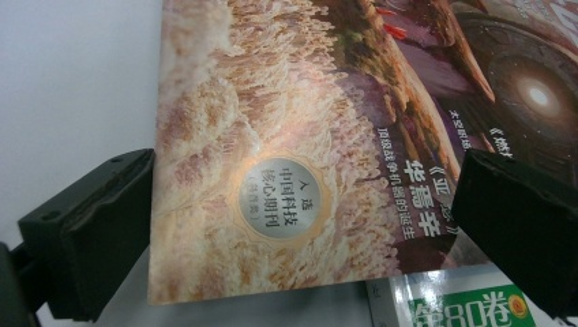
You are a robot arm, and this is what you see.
How far away from the viewer does the spot at (521, 116) sit?
It's about 0.126 meters away.
What depth would a depth sensor at the camera report for the spot at (468, 286)?
About 0.103 meters from the camera.
From where this photo was taken, how far away is the spot at (102, 266)?
Around 0.062 meters.
The spot at (521, 82) from the spot at (468, 286), distance?
0.099 meters or so.
Tell me how far into the scene the spot at (434, 191) sits, measured from the camera.
I'd say 0.099 meters.
